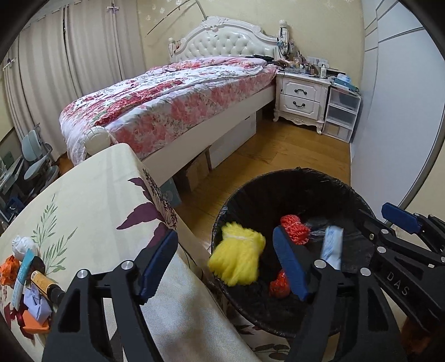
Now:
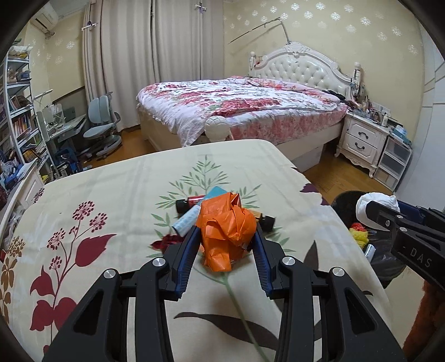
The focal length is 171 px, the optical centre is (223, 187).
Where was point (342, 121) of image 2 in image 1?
[273, 83]
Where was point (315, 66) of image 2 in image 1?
[236, 34]
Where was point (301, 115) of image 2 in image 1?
[212, 87]
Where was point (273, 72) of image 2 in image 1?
[193, 52]
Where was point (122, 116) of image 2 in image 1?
[54, 145]
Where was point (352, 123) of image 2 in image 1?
[285, 82]
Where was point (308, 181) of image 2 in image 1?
[144, 200]
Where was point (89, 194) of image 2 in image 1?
out of view
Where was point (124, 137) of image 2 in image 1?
[63, 164]
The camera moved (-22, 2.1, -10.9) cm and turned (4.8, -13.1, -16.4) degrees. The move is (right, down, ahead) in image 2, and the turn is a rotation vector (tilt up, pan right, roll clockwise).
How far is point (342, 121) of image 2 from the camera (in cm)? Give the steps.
Same point in image 1: (273, 83)
Lens distortion: too large to triangulate
Depth by eye ~ 140.2 cm
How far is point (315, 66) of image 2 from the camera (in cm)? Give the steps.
Same point in image 1: (236, 34)
Lens distortion: too large to triangulate
Depth by eye ~ 158.6 cm
